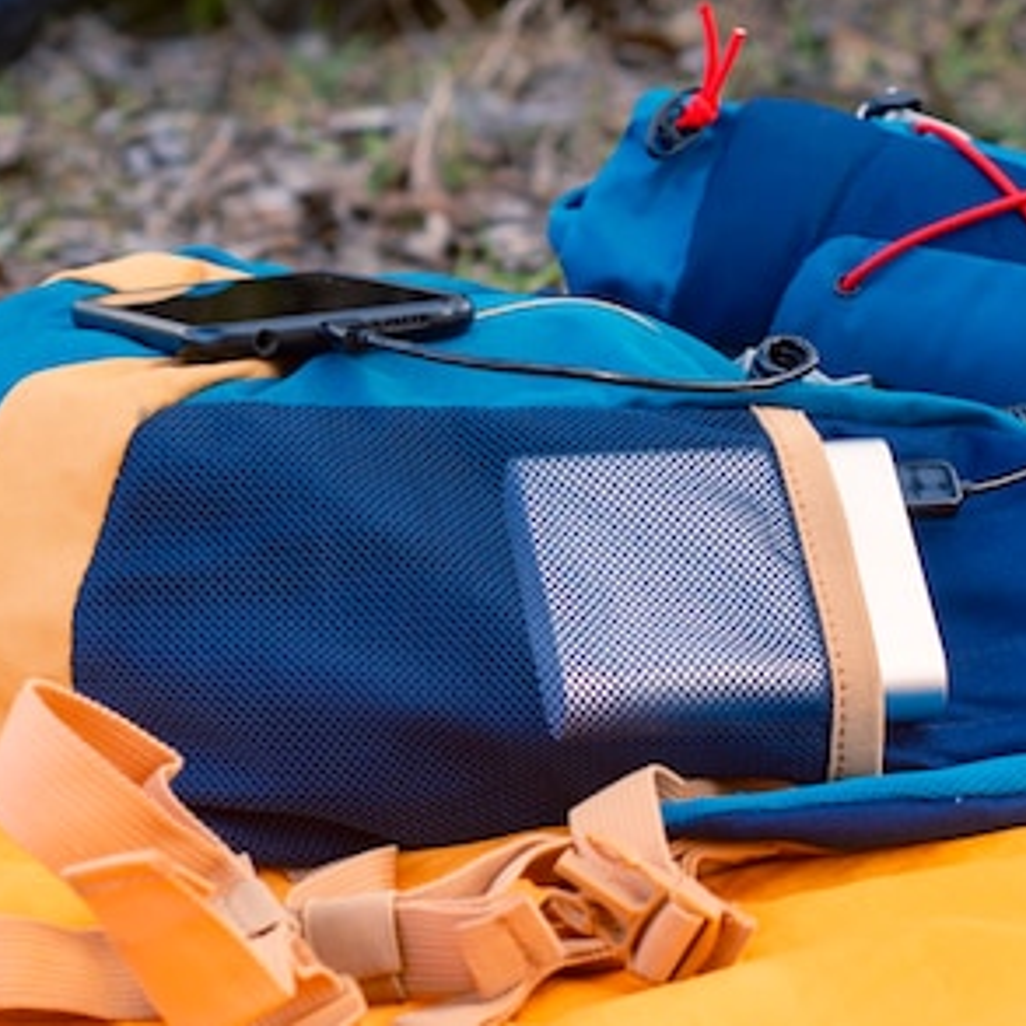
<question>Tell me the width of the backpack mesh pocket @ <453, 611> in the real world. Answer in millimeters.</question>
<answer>121 millimeters</answer>
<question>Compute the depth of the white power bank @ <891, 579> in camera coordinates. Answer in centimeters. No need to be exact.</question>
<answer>113 centimeters</answer>
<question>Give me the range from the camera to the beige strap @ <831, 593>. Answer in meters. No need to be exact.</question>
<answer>1.11 meters</answer>
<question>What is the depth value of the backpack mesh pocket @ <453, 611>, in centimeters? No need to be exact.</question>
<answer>109 centimeters</answer>
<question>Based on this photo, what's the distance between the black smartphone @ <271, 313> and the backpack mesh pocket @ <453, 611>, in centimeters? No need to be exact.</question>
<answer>15 centimeters</answer>
